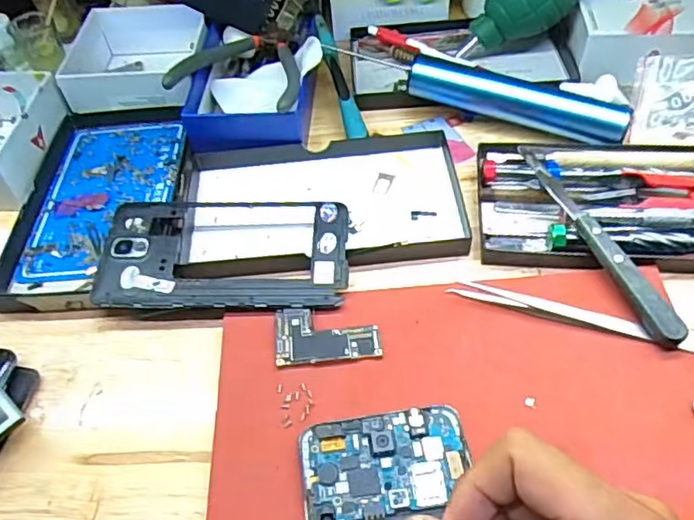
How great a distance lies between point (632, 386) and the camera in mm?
295

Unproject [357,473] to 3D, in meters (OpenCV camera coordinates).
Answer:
(0.005, 0.098, 0.272)

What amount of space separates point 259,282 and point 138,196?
0.126 metres

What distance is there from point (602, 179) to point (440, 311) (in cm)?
14.3

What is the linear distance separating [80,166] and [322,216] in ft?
0.640

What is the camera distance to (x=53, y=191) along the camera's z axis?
41.4 centimetres

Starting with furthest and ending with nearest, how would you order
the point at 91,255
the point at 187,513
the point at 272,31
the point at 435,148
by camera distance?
the point at 272,31 → the point at 435,148 → the point at 91,255 → the point at 187,513

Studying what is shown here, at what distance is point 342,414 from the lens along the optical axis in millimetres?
297

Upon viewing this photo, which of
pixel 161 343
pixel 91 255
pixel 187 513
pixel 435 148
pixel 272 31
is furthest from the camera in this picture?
pixel 272 31

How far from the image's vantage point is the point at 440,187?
40.0 cm

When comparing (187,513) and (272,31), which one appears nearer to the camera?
(187,513)

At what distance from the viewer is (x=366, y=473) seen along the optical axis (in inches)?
10.70

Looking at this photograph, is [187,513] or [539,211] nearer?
[187,513]

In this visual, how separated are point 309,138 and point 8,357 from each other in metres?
0.245

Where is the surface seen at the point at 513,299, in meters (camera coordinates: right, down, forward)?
(0.093, 0.022, 0.333)

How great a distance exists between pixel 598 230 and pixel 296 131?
0.666 feet

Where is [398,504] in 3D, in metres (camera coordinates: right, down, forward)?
(0.023, 0.108, 0.263)

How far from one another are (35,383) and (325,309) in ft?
0.542

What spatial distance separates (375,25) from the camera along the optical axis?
512 millimetres

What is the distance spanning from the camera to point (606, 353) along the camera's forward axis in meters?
0.308

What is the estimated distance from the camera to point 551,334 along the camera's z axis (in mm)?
318

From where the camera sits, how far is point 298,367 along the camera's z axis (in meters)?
0.314

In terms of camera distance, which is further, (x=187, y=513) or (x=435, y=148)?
(x=435, y=148)
